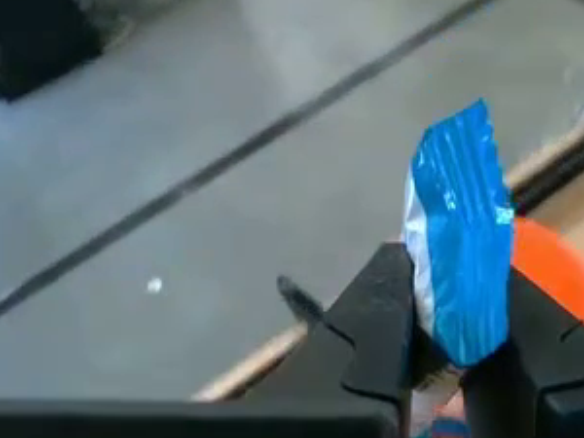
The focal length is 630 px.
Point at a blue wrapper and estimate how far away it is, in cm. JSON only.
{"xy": [458, 209], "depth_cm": 8.0}
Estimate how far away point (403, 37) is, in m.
2.311
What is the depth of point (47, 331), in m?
1.825
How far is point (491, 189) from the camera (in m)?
0.080
